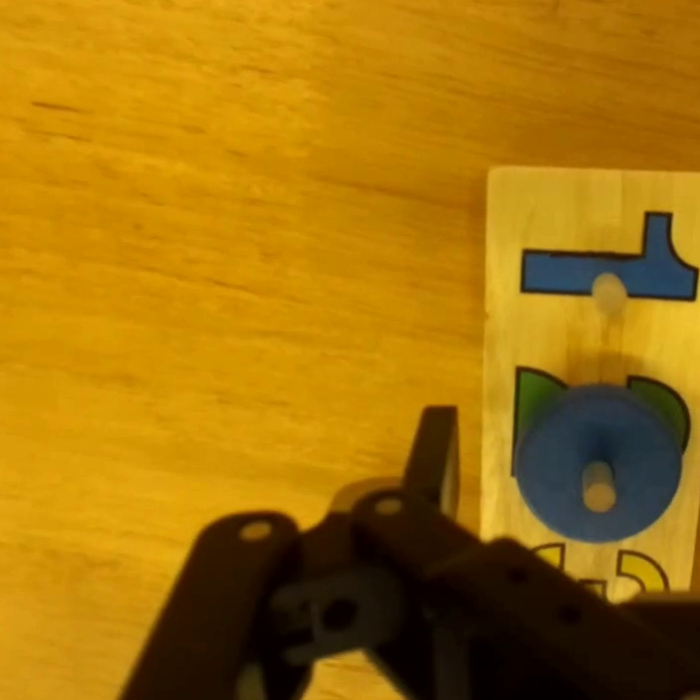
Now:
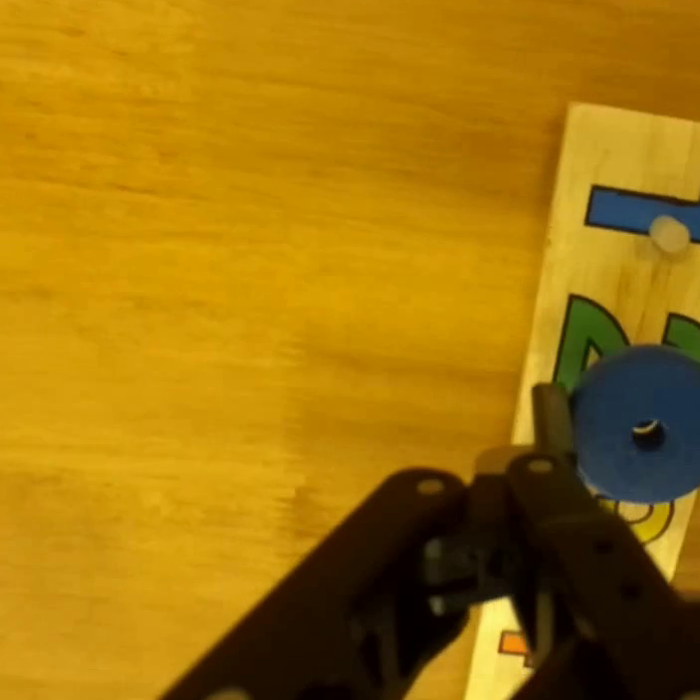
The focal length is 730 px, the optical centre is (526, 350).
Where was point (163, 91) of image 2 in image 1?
[274, 192]
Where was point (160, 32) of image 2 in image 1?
[279, 136]
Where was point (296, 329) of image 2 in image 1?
[377, 437]
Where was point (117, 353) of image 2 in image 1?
[193, 445]
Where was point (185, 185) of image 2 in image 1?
[284, 286]
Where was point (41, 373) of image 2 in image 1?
[114, 458]
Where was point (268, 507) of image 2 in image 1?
hidden
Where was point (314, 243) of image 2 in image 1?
[406, 354]
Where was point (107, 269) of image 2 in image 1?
[194, 361]
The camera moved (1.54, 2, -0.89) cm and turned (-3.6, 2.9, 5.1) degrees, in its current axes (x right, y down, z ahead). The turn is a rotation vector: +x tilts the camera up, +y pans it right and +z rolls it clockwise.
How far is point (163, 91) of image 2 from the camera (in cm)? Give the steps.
In image 1: (274, 192)
Lens distortion: small
Without the rotation = (274, 192) rotated by (3.6, -2.9, -5.1) degrees = (212, 165)
Parallax in y = 165 - 91 = 74 px
Pixels from centre = 165 - 350 = -185 px
Depth = (focal length × move down - pixels from centre × move ahead) / parallax = (730 × 2 - (-185) × (-0.89)) / 74 = (1460 - 164.65) / 74 = 1295.35 / 74 = 17.5 cm
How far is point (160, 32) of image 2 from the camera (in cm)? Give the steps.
In image 1: (279, 136)
Lens distortion: small
Without the rotation = (279, 136) rotated by (3.6, -2.9, -5.1) degrees = (211, 106)
Parallax in y = 106 - 32 = 74 px
Pixels from centre = 106 - 350 = -244 px
Depth = (focal length × move down - pixels from centre × move ahead) / parallax = (730 × 2 - (-244) × (-0.89)) / 74 = (1460 - 217.16) / 74 = 1242.84 / 74 = 16.8 cm
